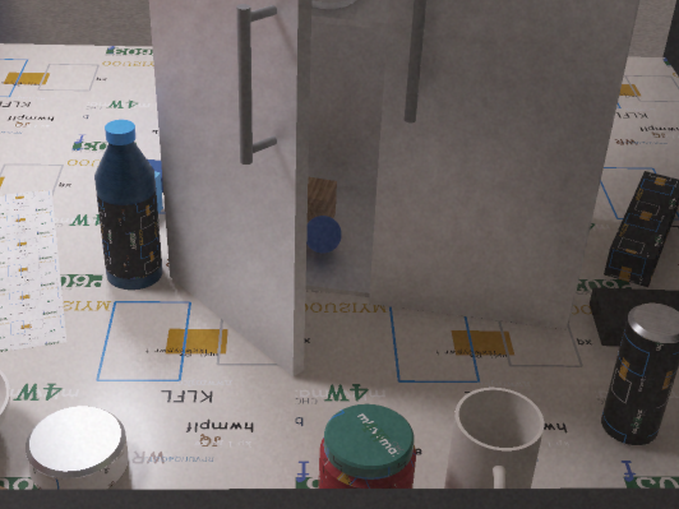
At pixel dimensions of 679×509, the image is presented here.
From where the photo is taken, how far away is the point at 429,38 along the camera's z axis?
92.0cm

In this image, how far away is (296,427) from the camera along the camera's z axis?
3.133 feet

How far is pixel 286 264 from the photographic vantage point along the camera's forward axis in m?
0.938

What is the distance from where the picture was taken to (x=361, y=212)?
1245 mm

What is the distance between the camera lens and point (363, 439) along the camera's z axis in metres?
0.801

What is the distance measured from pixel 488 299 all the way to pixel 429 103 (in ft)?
0.765

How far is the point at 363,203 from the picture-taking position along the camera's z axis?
4.138 feet

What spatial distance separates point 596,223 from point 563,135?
1.073 feet

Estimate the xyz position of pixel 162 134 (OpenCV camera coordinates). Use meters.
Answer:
(-0.176, -0.119, 1.022)

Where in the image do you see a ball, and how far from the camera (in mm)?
[323,234], 1145 mm

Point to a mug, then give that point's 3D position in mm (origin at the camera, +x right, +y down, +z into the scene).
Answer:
(499, 429), at (136, 148, 867)

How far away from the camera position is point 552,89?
92.9cm

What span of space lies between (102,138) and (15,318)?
15.04 inches

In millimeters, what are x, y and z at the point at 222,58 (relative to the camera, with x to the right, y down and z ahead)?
(-101, -170, 889)

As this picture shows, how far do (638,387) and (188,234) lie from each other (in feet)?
1.541

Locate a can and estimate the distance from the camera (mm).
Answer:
(77, 449), 876 mm

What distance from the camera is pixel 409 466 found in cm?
80.3
